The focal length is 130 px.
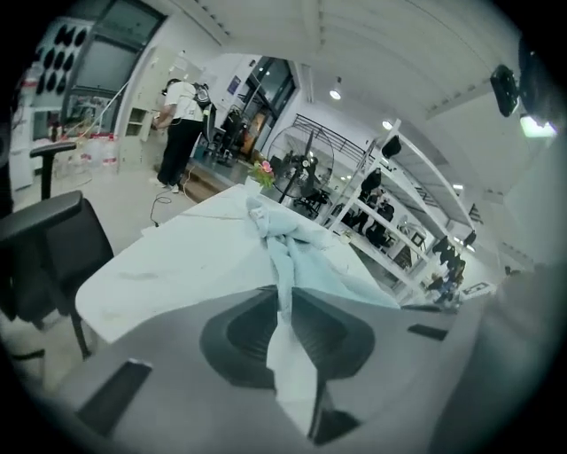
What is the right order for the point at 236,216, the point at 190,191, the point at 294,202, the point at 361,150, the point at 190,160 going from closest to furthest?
the point at 236,216, the point at 190,191, the point at 190,160, the point at 294,202, the point at 361,150

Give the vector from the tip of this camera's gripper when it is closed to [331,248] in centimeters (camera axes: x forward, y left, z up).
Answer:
(43.0, -19.9, -5.4)

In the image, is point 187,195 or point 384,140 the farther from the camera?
point 187,195

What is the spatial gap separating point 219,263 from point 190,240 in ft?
0.224

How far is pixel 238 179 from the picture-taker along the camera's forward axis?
251.2 cm

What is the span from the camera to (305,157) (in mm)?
1300

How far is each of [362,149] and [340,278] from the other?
7.632m

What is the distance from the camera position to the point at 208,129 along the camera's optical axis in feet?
4.175

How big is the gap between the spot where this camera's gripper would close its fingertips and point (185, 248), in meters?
0.187

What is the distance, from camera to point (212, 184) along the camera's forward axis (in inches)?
73.00

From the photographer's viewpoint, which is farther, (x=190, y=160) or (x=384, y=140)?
(x=190, y=160)

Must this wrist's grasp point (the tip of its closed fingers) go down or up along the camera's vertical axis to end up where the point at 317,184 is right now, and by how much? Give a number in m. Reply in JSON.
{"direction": "up", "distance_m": 0.503}

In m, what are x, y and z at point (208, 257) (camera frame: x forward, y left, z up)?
(0.205, 0.125, -0.058)

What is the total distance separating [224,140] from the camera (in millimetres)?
3298

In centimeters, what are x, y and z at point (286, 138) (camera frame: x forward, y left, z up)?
(119.3, -3.9, 83.6)

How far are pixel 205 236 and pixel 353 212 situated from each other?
114.50 inches

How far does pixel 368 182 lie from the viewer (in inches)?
44.60

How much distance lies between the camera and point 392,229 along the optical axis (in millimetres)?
1232

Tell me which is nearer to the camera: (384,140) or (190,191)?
(384,140)

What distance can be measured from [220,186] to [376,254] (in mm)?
2406

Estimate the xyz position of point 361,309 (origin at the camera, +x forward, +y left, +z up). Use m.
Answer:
(0.066, -0.047, -0.052)

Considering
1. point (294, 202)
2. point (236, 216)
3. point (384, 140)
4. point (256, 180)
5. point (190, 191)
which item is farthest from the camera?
point (294, 202)

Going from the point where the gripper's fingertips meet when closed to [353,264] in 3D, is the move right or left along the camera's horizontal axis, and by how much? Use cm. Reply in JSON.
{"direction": "right", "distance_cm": 29.2}

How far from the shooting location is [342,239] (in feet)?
2.271

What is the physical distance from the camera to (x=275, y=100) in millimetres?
4472

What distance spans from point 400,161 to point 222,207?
7.236ft

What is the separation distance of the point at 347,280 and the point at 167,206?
1794 mm
